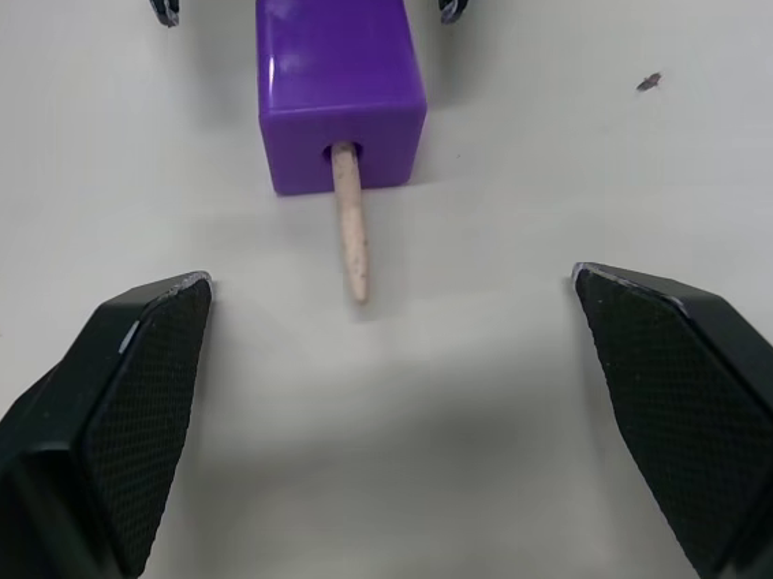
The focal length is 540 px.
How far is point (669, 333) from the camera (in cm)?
7.1
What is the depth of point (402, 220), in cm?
10.8
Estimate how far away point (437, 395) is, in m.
0.097
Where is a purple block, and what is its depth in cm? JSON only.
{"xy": [338, 67], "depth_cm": 9.2}
